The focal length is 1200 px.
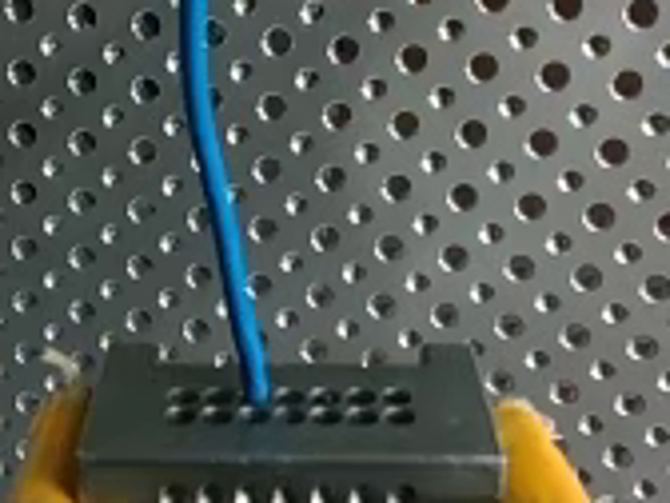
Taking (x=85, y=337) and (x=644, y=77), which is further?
(x=85, y=337)

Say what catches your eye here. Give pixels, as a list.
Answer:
- blue cable (197, 61)
- dark grey connector (281, 445)

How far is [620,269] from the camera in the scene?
1.180 ft

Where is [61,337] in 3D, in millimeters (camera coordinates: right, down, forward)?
(-92, 29, 402)

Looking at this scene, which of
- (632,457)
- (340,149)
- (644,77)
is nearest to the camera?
(644,77)

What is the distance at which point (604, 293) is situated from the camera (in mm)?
363

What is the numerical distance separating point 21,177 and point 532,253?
16.2 centimetres

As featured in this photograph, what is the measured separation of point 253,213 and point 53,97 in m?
0.071

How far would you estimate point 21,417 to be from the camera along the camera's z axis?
41.7 centimetres

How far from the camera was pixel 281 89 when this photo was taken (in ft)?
1.164

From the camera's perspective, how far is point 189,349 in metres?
0.395

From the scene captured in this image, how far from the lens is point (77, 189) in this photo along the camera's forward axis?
379 mm

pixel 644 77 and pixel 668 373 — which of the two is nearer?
pixel 644 77

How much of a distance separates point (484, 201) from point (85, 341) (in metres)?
0.143

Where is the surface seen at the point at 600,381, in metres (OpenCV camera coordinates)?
(0.082, 0.040, 0.375)

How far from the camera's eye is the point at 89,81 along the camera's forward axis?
369mm

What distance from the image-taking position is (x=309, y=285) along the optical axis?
378 millimetres

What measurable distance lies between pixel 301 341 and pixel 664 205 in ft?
0.390
